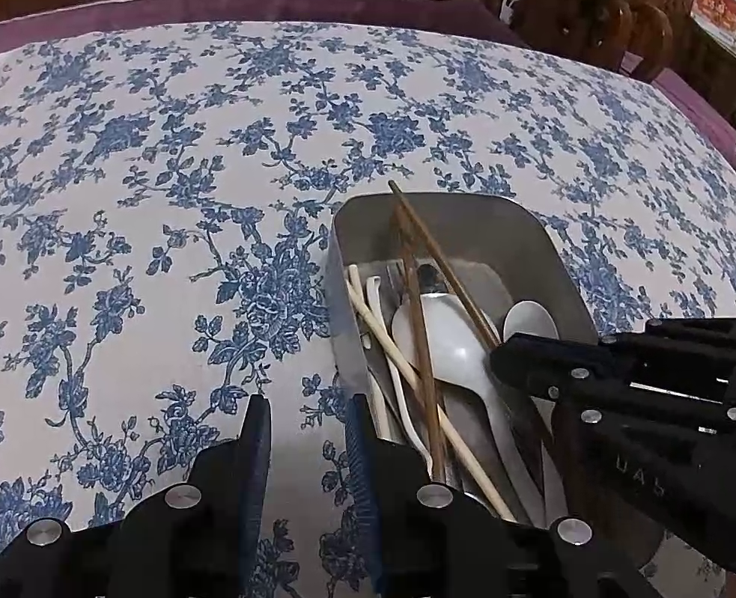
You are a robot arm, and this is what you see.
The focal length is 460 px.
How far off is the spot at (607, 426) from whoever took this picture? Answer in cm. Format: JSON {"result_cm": 12}
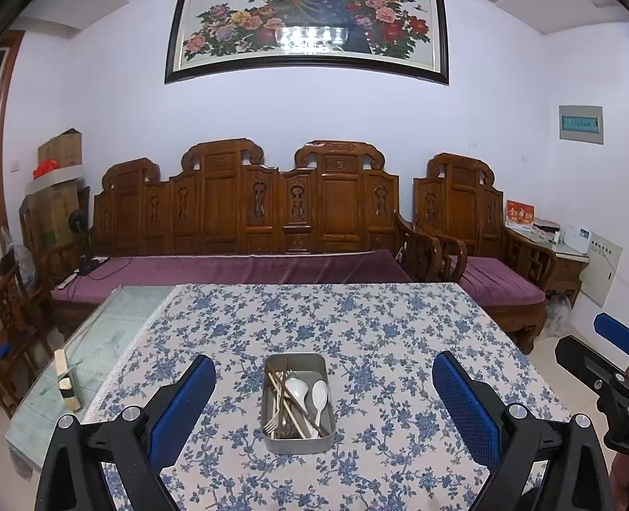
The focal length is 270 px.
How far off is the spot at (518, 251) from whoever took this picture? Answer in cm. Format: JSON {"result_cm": 136}
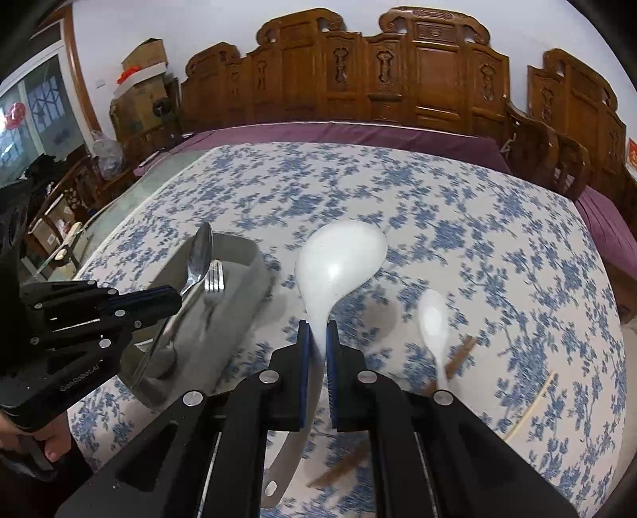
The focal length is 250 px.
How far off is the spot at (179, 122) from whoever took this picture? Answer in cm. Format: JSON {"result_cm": 146}
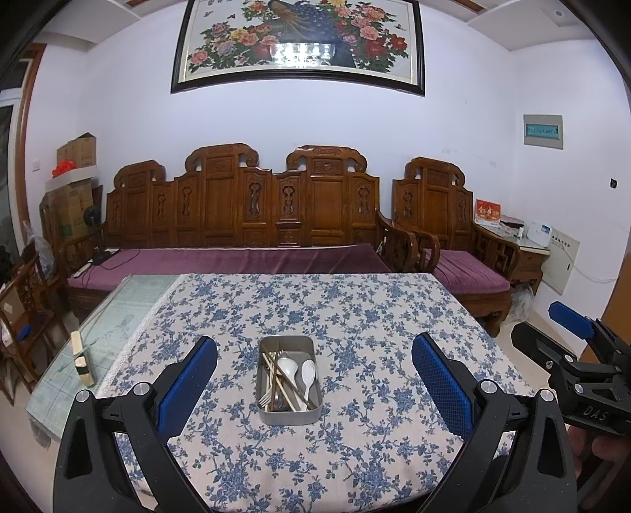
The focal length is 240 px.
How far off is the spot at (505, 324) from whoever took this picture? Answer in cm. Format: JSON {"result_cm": 137}
